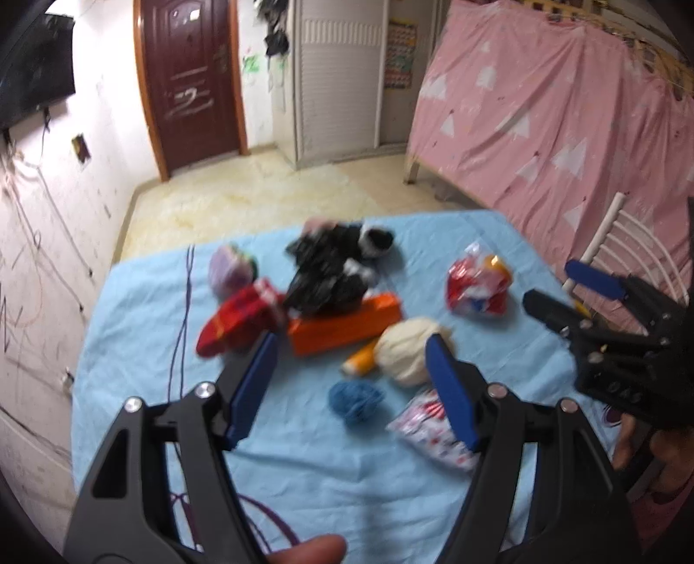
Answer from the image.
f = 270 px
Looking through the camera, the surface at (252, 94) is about 1866 mm away.
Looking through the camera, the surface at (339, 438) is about 162 mm away.
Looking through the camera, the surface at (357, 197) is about 1775 mm away.
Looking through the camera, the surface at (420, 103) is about 1498 mm away.
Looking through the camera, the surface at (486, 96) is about 1122 mm away.
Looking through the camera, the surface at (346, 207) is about 1681 mm away.
